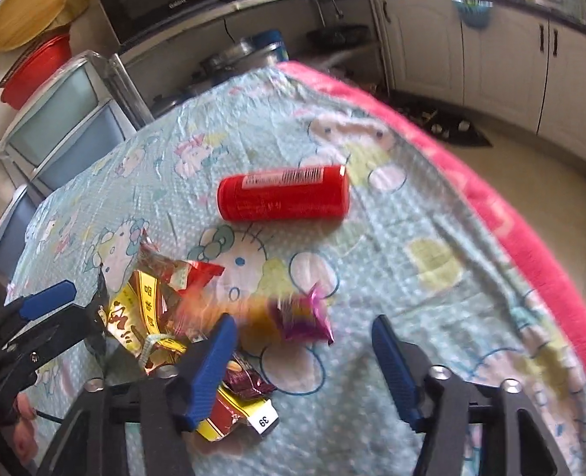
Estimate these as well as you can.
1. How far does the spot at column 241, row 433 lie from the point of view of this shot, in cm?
About 10.6 cm from the camera.
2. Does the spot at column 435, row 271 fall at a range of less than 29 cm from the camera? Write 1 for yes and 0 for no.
1
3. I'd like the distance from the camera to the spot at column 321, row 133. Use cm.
I'd say 23.4 cm.
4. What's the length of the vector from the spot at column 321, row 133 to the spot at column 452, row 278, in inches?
approx 6.8 in
